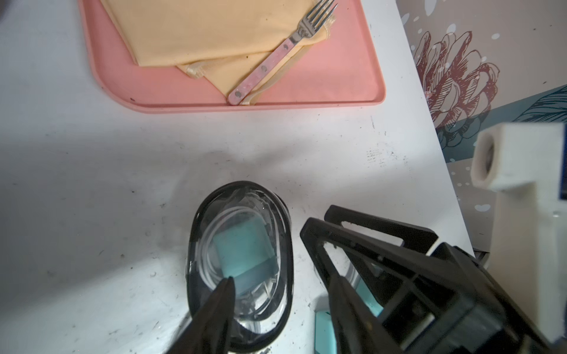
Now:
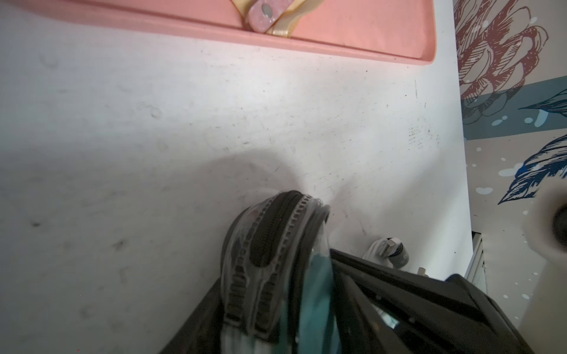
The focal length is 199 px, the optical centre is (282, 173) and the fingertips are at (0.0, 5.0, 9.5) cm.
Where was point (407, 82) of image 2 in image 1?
[362, 118]
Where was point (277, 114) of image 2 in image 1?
[248, 145]
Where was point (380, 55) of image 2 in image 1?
[326, 104]
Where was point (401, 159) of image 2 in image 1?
[360, 174]
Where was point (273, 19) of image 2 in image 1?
[242, 97]
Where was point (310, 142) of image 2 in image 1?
[271, 161]
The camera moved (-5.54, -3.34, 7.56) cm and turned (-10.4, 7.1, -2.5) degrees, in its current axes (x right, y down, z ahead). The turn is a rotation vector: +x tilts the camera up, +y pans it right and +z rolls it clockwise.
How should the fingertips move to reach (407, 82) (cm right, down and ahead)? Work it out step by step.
Same point in image 1: (362, 118)
Lens distortion: small
Corrected for the turn = (362, 118) rotated by (10.4, -7.1, 2.5) degrees = (342, 83)
Shift in x = 342 - 407 = -65 px
Pixels from centre = 342 - 282 = 60 px
Depth = (focal length * move right - pixels from centre * move ahead) / shift = (199 * (-5.54) - 60 * 7.56) / (-65) = (-1102.46 - 453.6) / (-65) = -1556.06 / (-65) = 23.9 cm
Right of the camera ~ 15.1 cm
Down from the camera ~ -10.2 cm
Offset = (right, down, depth) - fingertips = (15.1, -10.2, 23.9) - (0.0, 5.0, 9.5) = (15.1, -15.2, 14.4) cm
Between the fingers? no
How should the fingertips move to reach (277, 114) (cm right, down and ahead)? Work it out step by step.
Same point in image 1: (248, 145)
Lens distortion: small
Corrected for the turn = (248, 145) rotated by (10.4, -7.1, 2.5) degrees = (222, 103)
Shift in x = 222 - 277 = -55 px
Pixels from centre = 222 - 282 = -60 px
Depth = (focal length * move right - pixels from centre * move ahead) / shift = (199 * (-5.54) - (-60) * 7.56) / (-55) = (-1102.46 - (-453.6)) / (-55) = -648.86 / (-55) = 11.8 cm
Right of the camera ~ -0.3 cm
Down from the camera ~ -3.2 cm
Offset = (right, down, depth) - fingertips = (-0.3, -3.2, 11.8) - (0.0, 5.0, 9.5) = (-0.3, -8.2, 2.3) cm
Between the fingers? no
